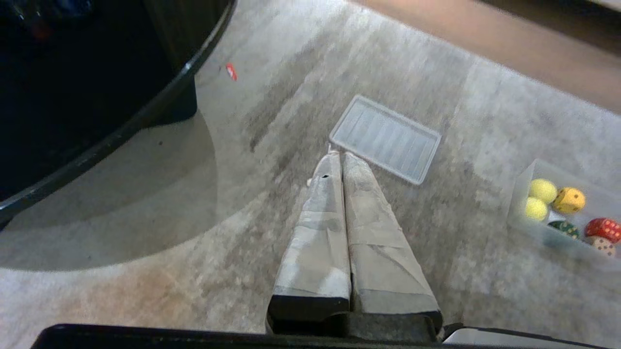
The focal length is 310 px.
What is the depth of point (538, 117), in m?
0.951
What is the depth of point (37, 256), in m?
0.648
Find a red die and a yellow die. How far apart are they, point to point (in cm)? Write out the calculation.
Red die: pixel (602, 227), depth: about 74.2 cm
Yellow die: pixel (570, 201), depth: about 76.6 cm
Gap in the image plane: about 8.2 cm
Depth gap = 76.6 - 74.2 = 2.4 cm
Straight-line distance = sqrt(gap in the image plane^2 + depth gap^2) = sqrt(8.2^2 + 2.4^2) = 8.5 cm
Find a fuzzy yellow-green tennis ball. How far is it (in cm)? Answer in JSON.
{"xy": [542, 190], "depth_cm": 76.4}
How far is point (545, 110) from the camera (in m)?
0.967
